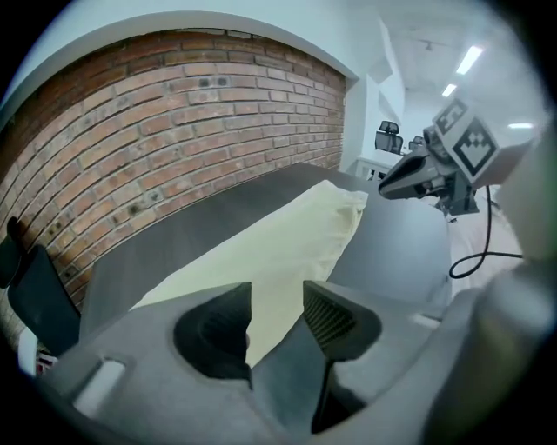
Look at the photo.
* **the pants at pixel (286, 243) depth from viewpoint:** 28.9 cm
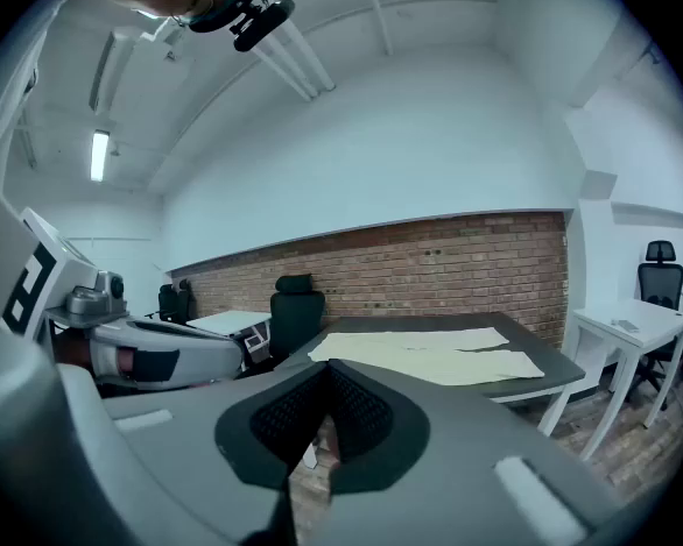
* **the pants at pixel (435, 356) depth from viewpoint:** 64.2 cm
